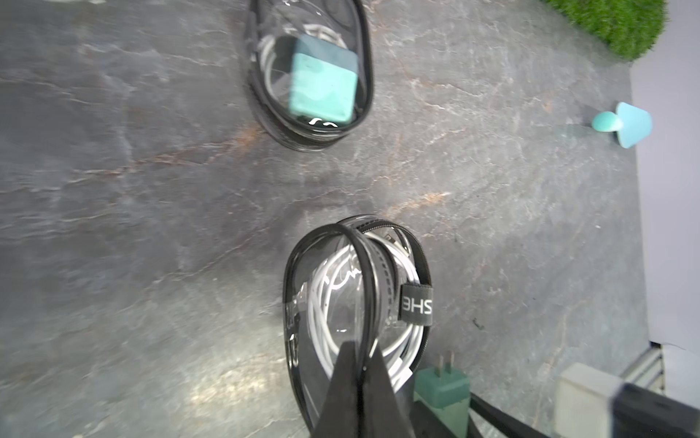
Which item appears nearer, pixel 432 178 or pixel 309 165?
pixel 309 165

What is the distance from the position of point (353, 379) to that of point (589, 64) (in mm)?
562

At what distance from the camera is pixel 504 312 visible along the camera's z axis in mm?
277

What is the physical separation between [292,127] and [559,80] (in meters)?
0.404

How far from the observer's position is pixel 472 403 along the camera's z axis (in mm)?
187

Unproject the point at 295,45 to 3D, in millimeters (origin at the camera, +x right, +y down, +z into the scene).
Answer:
(-35, -96, 148)

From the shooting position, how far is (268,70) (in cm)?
13.9

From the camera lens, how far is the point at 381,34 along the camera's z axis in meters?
0.214

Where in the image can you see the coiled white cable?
(316, 322)

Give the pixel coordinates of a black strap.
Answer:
(414,305)

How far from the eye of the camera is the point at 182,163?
0.483 feet

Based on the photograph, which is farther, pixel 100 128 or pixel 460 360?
pixel 460 360

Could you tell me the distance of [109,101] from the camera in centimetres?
13.4

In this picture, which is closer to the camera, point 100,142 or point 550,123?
point 100,142

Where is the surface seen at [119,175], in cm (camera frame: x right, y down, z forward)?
(-12.8, -2.1, 13.5)

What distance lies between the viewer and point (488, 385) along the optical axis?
262 mm

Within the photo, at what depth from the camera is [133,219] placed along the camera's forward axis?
0.448ft

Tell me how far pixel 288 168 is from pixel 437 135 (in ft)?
0.490

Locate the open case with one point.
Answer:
(290, 265)

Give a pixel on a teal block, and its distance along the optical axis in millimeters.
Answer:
(323, 86), 153 millimeters

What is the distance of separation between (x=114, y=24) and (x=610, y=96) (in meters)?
0.650
